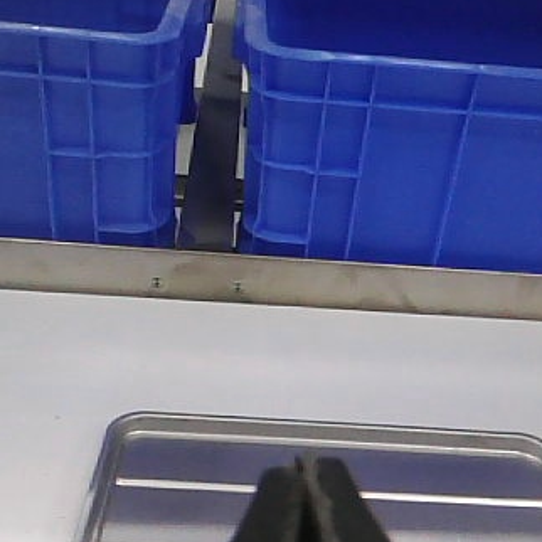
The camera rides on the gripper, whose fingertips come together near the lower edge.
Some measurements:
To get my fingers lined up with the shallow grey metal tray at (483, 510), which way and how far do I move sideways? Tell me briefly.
Estimate: 0.090 metres right.
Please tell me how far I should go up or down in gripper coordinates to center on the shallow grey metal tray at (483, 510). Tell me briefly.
Move 0.169 metres down.
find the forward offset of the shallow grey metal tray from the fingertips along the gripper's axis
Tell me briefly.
About 0.247 metres.
